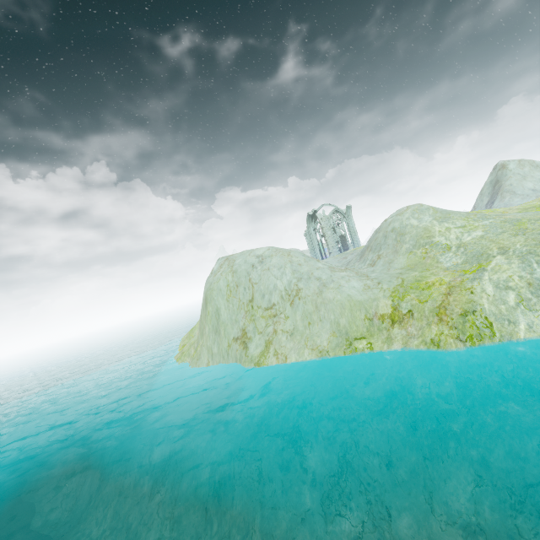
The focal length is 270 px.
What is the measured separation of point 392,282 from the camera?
1720 centimetres

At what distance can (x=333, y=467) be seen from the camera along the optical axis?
1163 cm

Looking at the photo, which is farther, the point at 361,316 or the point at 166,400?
the point at 166,400

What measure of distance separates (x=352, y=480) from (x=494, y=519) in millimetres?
4603

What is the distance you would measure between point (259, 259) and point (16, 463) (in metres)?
24.9

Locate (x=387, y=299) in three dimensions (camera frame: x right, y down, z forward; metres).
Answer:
(7.10, 1.81, 16.30)

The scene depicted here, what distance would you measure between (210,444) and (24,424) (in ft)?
90.1

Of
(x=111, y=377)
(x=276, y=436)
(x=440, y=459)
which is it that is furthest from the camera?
(x=111, y=377)

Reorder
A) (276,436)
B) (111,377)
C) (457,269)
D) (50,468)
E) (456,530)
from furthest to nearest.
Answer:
(111,377) → (50,468) → (457,269) → (276,436) → (456,530)

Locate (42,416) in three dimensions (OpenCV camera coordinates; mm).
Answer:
(-25358, 16325, 30109)

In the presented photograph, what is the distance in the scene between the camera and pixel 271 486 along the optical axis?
1211cm

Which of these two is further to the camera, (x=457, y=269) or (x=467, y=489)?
(x=457, y=269)

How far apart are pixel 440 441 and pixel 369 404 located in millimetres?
2988

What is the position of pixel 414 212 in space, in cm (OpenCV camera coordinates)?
(1166, -466, 2175)

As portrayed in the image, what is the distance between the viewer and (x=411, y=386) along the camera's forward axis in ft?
41.6

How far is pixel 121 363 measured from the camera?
50.8 metres

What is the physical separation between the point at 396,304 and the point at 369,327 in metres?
2.13

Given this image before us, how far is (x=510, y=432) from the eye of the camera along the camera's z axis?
9734 millimetres

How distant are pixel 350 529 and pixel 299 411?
485 centimetres

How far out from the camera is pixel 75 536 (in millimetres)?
16250

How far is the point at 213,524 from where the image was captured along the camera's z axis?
12820 mm

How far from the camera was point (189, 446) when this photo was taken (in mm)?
16047
